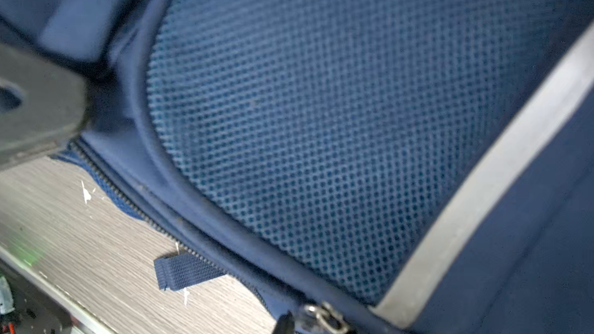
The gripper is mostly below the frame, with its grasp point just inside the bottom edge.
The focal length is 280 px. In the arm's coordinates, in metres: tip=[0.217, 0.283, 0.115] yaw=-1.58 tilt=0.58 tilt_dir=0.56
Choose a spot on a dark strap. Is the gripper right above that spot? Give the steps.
Dark strap: pixel (180, 271)
Going straight down, the gripper lands at: (316, 326)
Offset right in the picture ≈ -0.159 m
Offset up in the picture ≈ -0.029 m, ignoring height (the point only appears above the landing spot because of the viewpoint)
Picture right, in the arm's axes = (cos(yaw), sin(yaw)) = (cos(-1.58), sin(-1.58)) = (-0.009, -1.000)
Picture up, in the arm's axes = (-sin(yaw), cos(yaw)) = (1.000, -0.009)
Move = offset right · picture right + offset up · picture up = -0.159 · (-0.009, -1.000) + (-0.029) · (1.000, -0.009) = (-0.028, 0.159) m
Target = tip + move = (0.217, 0.283) + (-0.028, 0.159) = (0.189, 0.442) m
Length of the move = √((-0.028)² + 0.159²) = 0.161 m
Lined up (within 0.02 m)? 0.161 ≥ 0.02, so no
